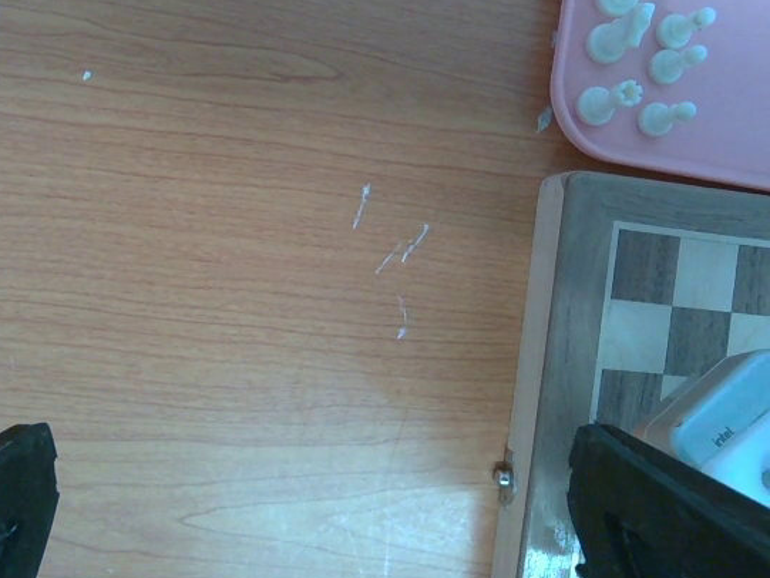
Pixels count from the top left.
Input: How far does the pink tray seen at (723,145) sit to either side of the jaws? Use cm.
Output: right by 20.0
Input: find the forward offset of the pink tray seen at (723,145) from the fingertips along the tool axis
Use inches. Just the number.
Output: 7.7
